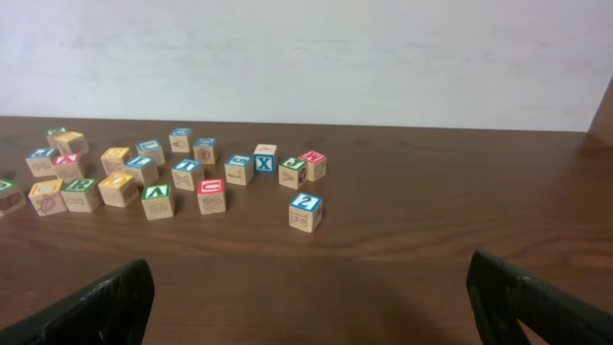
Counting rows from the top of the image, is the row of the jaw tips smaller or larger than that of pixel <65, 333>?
smaller
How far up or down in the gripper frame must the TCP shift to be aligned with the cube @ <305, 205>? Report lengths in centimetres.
10.7 centimetres down
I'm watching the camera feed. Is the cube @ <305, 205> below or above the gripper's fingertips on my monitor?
above
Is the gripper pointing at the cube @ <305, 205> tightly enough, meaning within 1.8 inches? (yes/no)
no
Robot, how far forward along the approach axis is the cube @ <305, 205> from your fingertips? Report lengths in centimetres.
22.6 centimetres
